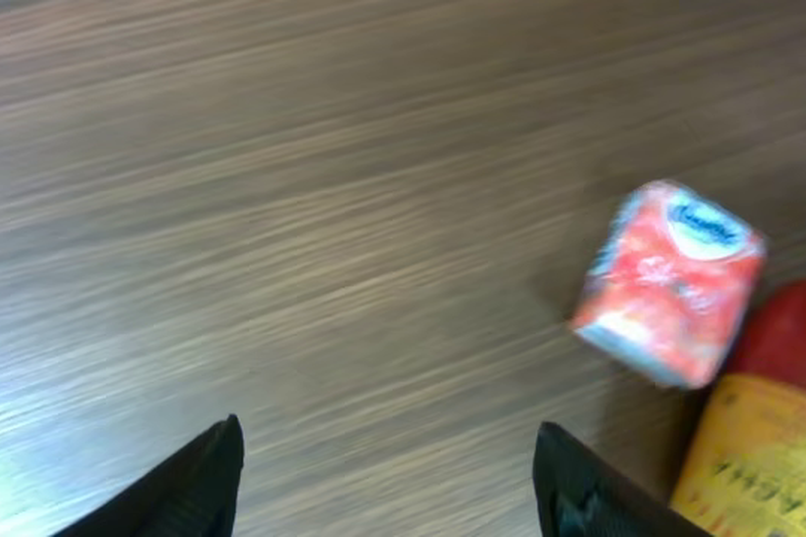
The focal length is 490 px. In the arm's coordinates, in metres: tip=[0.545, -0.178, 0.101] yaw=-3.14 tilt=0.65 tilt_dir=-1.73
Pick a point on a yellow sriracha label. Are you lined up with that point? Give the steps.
Yellow sriracha label: pixel (775, 475)
Going straight down, the gripper lands at: (355, 406)
Offset right in the picture ~ 0.144 m
Offset up in the picture ~ -0.019 m
Picture right, in the arm's axes = (cos(yaw), sin(yaw)) = (cos(-3.14), sin(-3.14)) = (-1.000, -0.002)
Picture up, in the arm's axes = (-sin(yaw), cos(yaw)) = (0.002, -1.000)
Move = offset right * picture right + offset up * picture up = 0.144 * (-1.000, -0.002) + (-0.019) * (0.002, -1.000) = (-0.144, 0.019) m
Target = tip + move = (0.545, -0.178) + (-0.144, 0.019) = (0.401, -0.159) m
Distance to move = sqrt((-0.144)**2 + 0.019**2) = 0.145 m
Lined up (within 0.02 m)? 0.145 >= 0.02, so no
